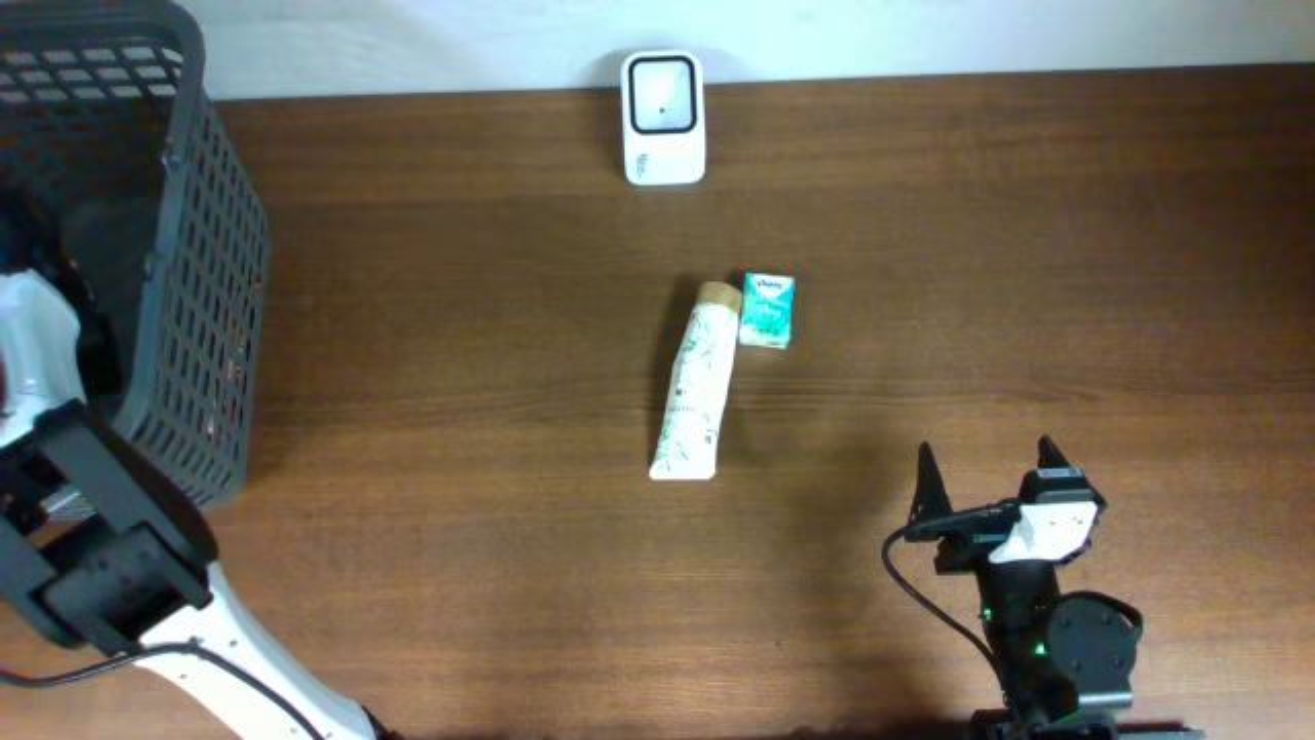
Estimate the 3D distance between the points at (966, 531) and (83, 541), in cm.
58.2
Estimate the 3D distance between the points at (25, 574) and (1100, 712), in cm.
65.0
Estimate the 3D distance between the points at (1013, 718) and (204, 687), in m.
0.537
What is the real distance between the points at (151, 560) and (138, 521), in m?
0.025
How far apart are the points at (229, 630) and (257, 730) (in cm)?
8.2
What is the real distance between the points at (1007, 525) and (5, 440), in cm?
65.4
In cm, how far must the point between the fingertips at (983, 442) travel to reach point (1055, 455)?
5.5
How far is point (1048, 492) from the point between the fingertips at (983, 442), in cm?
6.5
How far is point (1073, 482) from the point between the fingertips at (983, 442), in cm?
7.6
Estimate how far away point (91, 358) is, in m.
0.821
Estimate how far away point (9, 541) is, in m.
0.505
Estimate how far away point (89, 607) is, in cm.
52.8
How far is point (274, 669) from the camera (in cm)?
61.2
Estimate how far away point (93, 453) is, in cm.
51.2
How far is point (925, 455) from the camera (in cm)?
75.6
